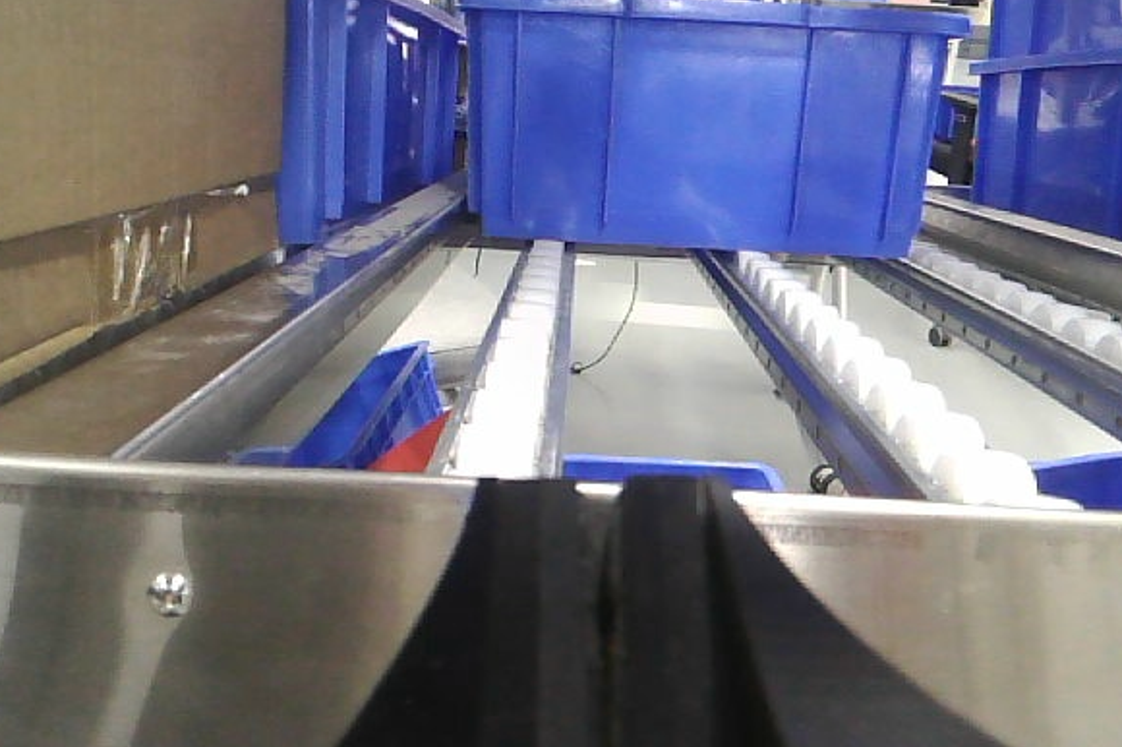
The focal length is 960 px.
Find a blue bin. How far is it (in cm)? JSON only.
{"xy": [701, 120], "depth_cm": 66.3}
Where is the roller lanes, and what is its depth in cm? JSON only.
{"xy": [863, 382], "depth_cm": 39.5}
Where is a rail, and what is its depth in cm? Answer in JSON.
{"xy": [225, 624], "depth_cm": 20.6}
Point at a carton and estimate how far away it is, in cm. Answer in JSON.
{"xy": [111, 80], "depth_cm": 34.0}
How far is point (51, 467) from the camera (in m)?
0.207
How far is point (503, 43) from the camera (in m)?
0.660
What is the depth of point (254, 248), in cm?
50.2
